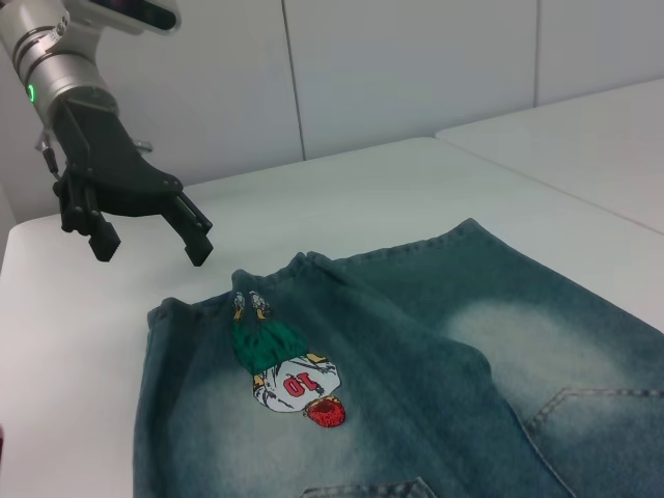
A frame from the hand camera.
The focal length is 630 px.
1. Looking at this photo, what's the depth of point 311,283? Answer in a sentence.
Its depth is about 52.6cm.
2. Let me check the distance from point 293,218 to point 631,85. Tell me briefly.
~66.9cm
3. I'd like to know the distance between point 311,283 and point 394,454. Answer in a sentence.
The distance is about 20.0cm.
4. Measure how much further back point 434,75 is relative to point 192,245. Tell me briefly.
About 39.1cm.
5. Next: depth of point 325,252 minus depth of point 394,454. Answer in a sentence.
Point 325,252 is farther by 25.2cm.
